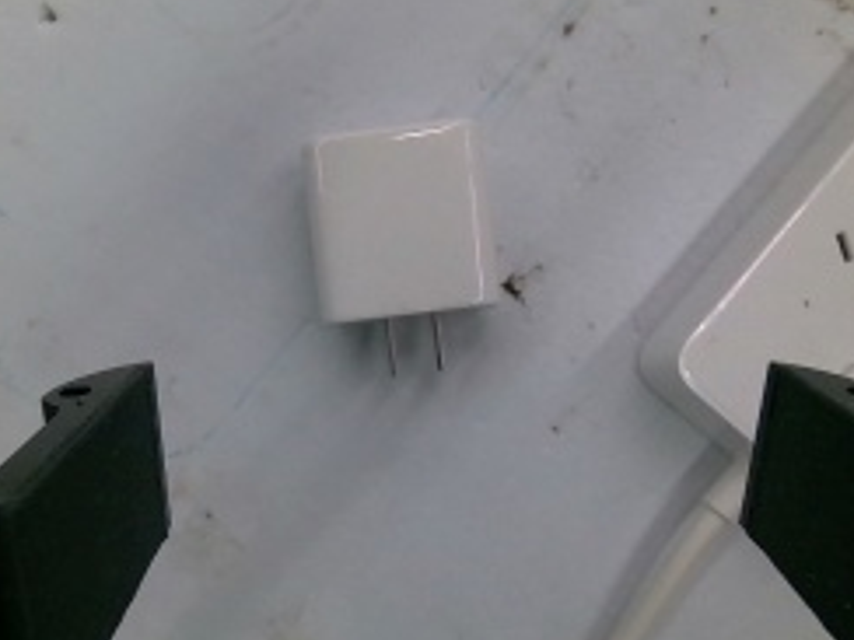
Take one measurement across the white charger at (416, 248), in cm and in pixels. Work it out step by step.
Actual span ≈ 4.4 cm
Edges: (317, 261), (491, 239)
Apparent span = √((491 - 317)² + (261 - 239)²) = 175 px
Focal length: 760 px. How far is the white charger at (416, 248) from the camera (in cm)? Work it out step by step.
Depth = focal length · actual span / apparent span = 760 · 4.4 / 175 = 19.1 cm
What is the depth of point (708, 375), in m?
0.191
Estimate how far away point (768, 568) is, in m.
0.222
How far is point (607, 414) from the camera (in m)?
0.220
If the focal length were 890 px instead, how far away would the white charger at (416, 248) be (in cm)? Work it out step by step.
Depth = focal length · actual span / apparent span = 890 · 4.4 / 175 = 22.4 cm
